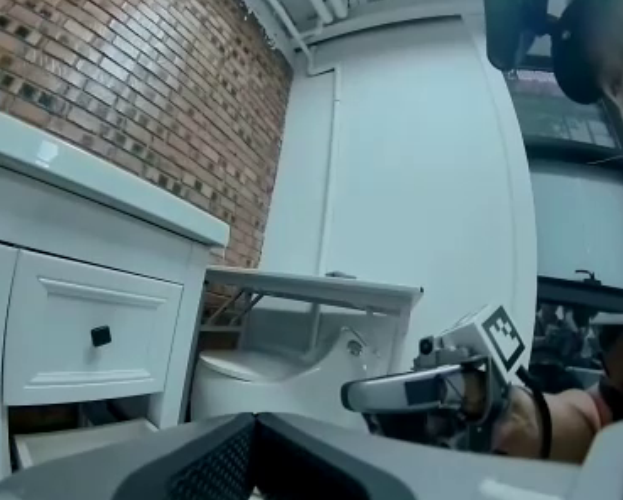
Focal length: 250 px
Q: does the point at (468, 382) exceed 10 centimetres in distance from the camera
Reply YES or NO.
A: YES
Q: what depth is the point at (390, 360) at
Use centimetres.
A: 65.7 centimetres
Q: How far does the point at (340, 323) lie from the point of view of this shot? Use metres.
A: 1.218 metres
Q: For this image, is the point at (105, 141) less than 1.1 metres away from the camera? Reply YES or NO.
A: YES
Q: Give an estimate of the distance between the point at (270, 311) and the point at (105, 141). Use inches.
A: 42.6 inches
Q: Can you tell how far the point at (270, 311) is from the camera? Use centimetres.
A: 131.9 centimetres
